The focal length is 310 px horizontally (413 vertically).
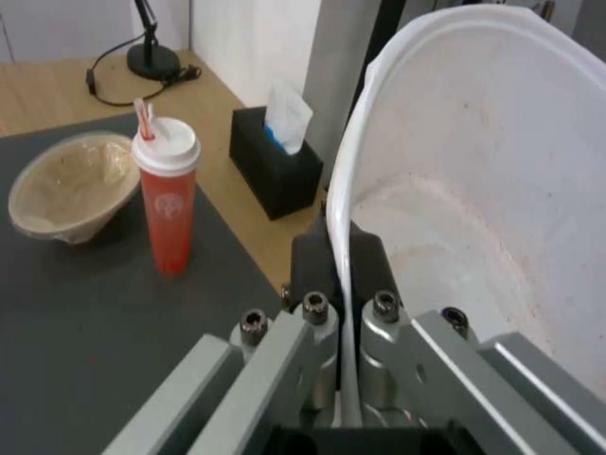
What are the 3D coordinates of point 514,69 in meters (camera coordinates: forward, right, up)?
(0.171, 0.118, 0.066)

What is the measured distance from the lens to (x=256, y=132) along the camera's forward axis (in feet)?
2.272

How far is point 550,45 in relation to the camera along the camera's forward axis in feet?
0.532

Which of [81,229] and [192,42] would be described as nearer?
[81,229]

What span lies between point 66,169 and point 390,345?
636 millimetres

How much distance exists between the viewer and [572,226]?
0.185 m

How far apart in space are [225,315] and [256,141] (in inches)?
11.88

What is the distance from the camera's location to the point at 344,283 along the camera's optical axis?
0.103m

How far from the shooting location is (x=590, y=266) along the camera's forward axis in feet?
0.592

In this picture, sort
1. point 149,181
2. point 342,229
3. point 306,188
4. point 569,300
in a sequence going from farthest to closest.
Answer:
point 306,188, point 149,181, point 569,300, point 342,229

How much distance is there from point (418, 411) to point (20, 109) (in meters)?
0.902

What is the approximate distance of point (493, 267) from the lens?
0.202m

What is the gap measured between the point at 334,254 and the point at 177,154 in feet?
1.163

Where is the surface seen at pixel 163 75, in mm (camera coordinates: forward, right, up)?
(884, -411, 328)

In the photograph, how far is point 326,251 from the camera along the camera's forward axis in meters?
0.115

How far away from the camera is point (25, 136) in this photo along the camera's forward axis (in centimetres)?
62.0

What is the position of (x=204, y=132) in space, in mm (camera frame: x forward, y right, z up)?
(801, -261, 184)

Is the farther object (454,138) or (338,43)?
(338,43)

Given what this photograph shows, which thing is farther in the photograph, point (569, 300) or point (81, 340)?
point (81, 340)

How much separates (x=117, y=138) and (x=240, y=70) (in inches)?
17.19

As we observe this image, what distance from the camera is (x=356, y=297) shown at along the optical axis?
98 millimetres

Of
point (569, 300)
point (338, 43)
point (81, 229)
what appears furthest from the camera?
point (338, 43)

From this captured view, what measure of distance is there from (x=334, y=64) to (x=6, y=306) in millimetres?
742
